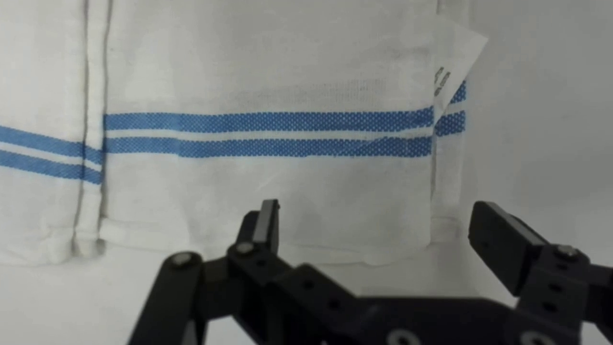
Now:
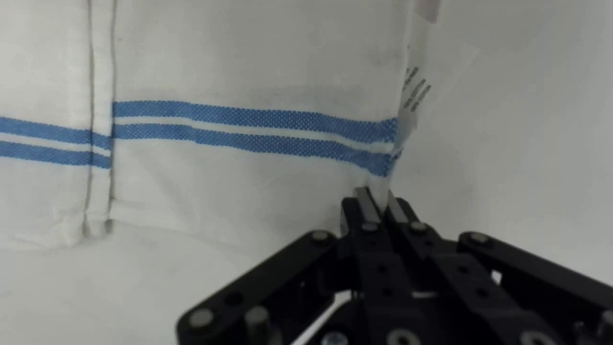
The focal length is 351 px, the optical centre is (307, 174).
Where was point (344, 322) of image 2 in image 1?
on the gripper
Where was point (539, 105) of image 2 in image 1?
out of view
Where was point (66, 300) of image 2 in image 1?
out of view
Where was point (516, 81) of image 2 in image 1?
out of view
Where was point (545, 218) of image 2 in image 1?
out of view
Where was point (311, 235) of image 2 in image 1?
on the gripper
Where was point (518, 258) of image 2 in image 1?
on the gripper
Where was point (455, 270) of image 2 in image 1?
on the gripper
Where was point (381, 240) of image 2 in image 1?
on the gripper
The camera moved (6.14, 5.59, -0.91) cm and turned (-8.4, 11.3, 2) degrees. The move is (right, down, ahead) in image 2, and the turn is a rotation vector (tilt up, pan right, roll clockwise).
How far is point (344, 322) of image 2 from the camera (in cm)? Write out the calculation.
Same point in image 1: it moves with the camera, so can't triangulate
Depth ~ 8.9 cm
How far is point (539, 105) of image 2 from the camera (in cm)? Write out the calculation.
Same point in image 1: out of view, so can't triangulate
Depth ~ 20.4 cm
